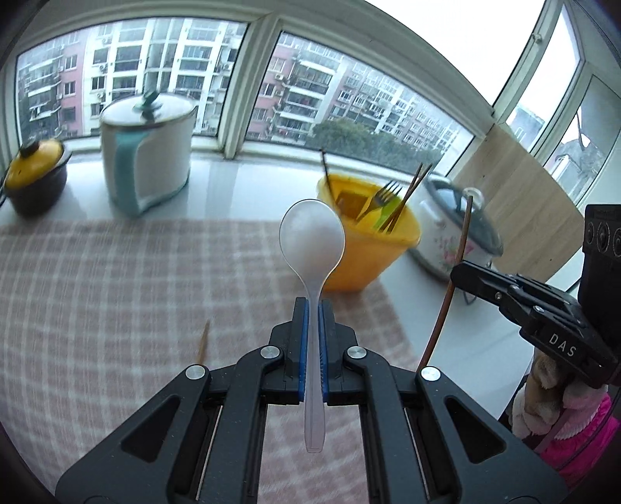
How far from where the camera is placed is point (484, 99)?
1.963ft

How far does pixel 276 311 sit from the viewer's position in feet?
1.009

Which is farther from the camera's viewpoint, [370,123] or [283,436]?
[370,123]

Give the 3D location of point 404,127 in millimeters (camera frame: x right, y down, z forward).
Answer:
(294, -371, 654)

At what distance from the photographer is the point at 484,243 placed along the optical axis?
15.04 inches

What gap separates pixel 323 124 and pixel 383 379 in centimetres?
63.0

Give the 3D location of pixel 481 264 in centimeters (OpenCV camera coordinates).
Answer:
(37.0, 4.4, 42.5)

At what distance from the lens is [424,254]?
469 millimetres

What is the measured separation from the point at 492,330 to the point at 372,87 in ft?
2.337

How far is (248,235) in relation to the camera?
1.232 ft

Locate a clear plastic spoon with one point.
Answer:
[312, 236]

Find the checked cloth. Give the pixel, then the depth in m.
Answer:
(117, 278), 0.236 m

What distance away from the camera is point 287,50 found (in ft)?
1.274

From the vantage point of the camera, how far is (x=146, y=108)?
0.255 meters

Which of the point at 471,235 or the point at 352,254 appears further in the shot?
the point at 471,235

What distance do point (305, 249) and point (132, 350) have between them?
0.240m

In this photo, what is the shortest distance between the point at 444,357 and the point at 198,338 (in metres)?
0.403

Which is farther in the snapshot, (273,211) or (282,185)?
(282,185)

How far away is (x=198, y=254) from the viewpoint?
31.5 cm
